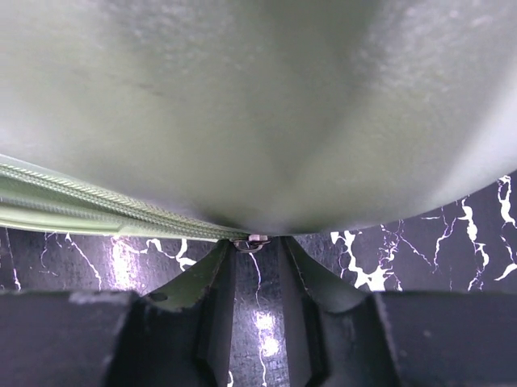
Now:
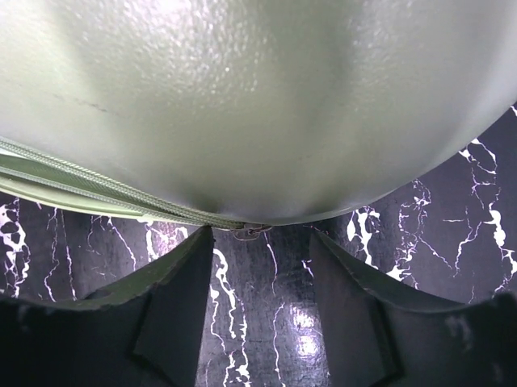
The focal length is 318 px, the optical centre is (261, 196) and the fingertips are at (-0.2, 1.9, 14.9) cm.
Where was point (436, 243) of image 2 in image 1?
[416, 240]
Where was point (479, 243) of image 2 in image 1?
[454, 239]
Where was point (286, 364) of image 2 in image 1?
[272, 378]
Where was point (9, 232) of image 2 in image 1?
out of view
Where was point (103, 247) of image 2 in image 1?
[61, 266]
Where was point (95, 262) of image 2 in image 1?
[51, 284]
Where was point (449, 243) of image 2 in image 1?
[428, 240]
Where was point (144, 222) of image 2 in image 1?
[109, 235]
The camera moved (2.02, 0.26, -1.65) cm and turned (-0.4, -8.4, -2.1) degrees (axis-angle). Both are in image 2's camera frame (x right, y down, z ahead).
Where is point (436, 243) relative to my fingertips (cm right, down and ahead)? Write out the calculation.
Match in image 1: (416, 240)
Lens distortion: small
Corrected for the turn = (416, 240) rotated by (0.4, 8.4, 2.1) degrees = (476, 249)
Parallax in x = 476 - 436 = 40 px
Pixels from centre = 476 - 261 = 215 px
Depth = (focal length * move right - pixels from centre * move ahead) / parallax = (318 * 2.02 - 215 * (-1.65)) / 40 = (642.36 - (-354.75)) / 40 = 997.11 / 40 = 24.9 cm
Right of the camera ~ 13.9 cm
Down from the camera ~ 3.7 cm
Offset = (right, down, depth) - fingertips = (13.9, 3.7, 24.9) - (-0.2, 1.9, 14.9) = (14.1, 1.8, 10.0) cm
Between the fingers? no
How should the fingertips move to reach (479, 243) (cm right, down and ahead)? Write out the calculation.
Match in image 1: (454, 239)
Lens distortion: small
Corrected for the turn = (454, 239) rotated by (0.4, 8.4, 2.1) degrees = (522, 250)
Parallax in x = 522 - 479 = 43 px
Pixels from centre = 522 - 261 = 261 px
Depth = (focal length * move right - pixels from centre * move ahead) / parallax = (318 * 2.02 - 261 * (-1.65)) / 43 = (642.36 - (-430.65)) / 43 = 1073.01 / 43 = 25.0 cm
Right of the camera ~ 17.4 cm
Down from the camera ~ 3.7 cm
Offset = (right, down, depth) - fingertips = (17.4, 3.7, 25.0) - (-0.2, 1.9, 14.9) = (17.6, 1.8, 10.1) cm
Between the fingers? no
